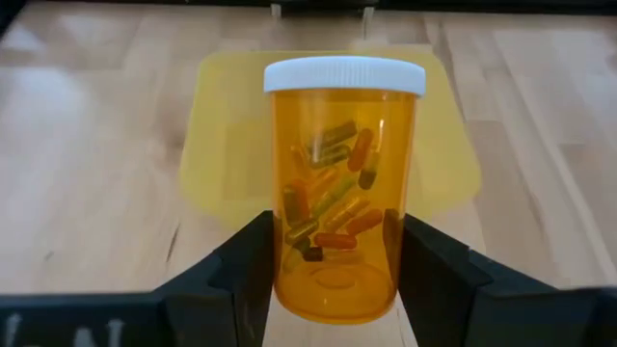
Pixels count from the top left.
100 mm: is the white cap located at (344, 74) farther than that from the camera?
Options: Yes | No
No
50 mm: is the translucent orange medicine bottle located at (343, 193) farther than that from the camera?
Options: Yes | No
Yes
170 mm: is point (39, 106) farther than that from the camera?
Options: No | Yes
Yes
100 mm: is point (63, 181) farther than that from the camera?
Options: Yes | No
Yes
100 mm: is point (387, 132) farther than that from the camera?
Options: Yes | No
No
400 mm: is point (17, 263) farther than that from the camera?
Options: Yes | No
No
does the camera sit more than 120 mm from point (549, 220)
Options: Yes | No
Yes
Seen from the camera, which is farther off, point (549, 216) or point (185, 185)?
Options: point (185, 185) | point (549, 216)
point (549, 216)
